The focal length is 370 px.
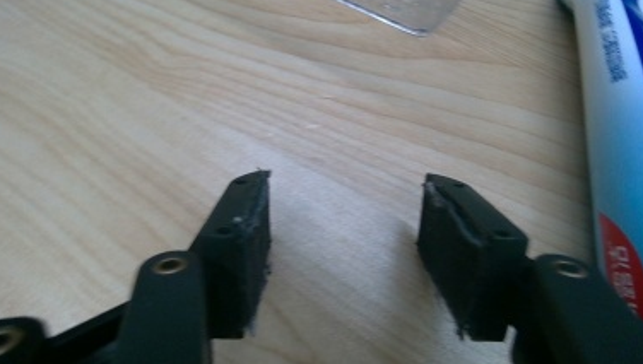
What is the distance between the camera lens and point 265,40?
0.154 m

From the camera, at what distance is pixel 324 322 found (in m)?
0.098

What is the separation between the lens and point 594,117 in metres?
0.110

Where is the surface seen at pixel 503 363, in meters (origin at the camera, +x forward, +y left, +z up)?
(0.095, -0.047, -0.047)

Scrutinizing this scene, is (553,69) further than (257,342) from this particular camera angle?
Yes

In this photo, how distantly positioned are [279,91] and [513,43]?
0.100m

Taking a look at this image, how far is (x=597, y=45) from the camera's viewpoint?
118 mm

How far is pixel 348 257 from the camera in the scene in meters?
0.108

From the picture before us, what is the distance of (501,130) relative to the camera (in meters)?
0.133

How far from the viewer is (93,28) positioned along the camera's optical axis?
156mm

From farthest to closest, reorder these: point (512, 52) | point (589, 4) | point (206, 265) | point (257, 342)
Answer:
point (512, 52)
point (589, 4)
point (257, 342)
point (206, 265)

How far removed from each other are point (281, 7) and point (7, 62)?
0.367ft

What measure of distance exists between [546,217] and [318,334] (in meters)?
0.079

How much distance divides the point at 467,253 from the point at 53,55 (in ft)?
0.550

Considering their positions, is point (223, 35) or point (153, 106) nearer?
point (153, 106)

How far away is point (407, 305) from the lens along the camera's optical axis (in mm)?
101

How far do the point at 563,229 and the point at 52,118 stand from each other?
0.175 meters

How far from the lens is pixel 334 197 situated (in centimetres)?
11.8

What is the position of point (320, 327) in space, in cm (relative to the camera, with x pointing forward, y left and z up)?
(9.8, 0.0, -3.9)

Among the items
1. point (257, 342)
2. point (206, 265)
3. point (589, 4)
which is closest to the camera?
point (206, 265)

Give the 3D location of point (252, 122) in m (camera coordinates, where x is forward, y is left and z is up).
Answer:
(0.132, 0.025, 0.021)

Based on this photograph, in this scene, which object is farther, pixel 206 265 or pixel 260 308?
pixel 260 308
